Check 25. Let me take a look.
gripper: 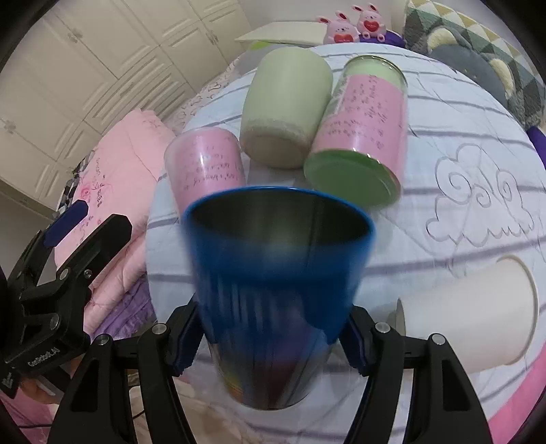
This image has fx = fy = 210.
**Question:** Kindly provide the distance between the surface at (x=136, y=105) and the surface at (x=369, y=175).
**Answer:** Somewhere around 177.5 cm.

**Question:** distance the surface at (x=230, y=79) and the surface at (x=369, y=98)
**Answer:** I'd say 122.4 cm.

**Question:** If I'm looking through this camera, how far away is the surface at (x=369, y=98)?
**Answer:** 10.4 cm, roughly.

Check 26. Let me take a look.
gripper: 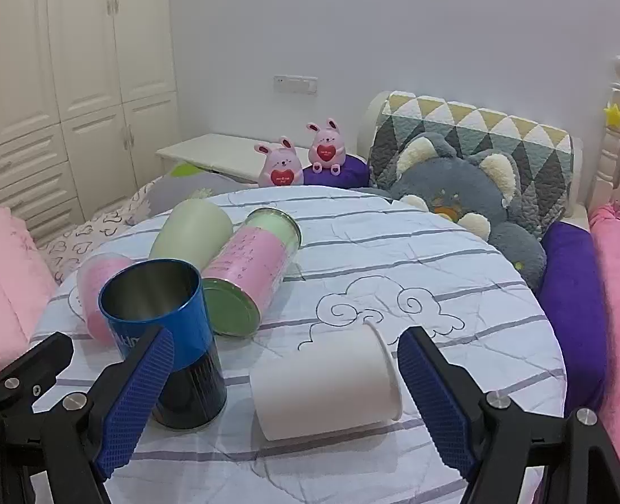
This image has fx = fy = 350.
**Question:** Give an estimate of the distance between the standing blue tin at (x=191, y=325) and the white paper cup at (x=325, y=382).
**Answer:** Roughly 8.5 cm in a straight line.

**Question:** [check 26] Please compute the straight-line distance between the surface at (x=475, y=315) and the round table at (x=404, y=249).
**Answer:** It's about 13.1 cm.

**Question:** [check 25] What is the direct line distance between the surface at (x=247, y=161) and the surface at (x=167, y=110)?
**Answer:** Somewhere around 171.6 cm.

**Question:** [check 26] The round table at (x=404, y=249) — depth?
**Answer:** Roughly 41.9 cm.

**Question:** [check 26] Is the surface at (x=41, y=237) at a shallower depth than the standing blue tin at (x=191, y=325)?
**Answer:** no

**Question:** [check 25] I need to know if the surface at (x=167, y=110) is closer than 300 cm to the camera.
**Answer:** yes

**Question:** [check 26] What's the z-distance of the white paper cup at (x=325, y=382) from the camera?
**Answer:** 19.6 cm or so.

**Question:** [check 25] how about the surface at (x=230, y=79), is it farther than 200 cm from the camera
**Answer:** no

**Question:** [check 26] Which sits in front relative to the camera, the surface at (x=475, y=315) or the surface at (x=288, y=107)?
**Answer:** The surface at (x=475, y=315), by the look of it.

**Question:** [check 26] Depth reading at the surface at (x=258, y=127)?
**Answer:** The camera is 167.5 cm from the surface at (x=258, y=127).

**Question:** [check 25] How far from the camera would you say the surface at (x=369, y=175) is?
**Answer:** I'd say 10.6 cm.

